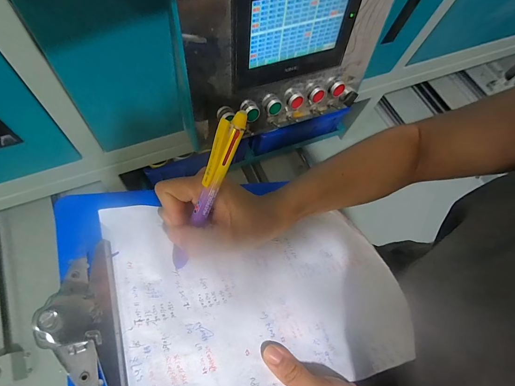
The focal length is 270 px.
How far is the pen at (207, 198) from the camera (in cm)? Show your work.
Edge pixels: (238, 111), (174, 266)
True size parallel to the image plane ≈ 12.6 cm
Apparent size = √((238 - 174)² + (266 - 111)²) = 168 px
Depth = focal length · true size / apparent size = 270 · 12.6 / 168 = 20.2 cm
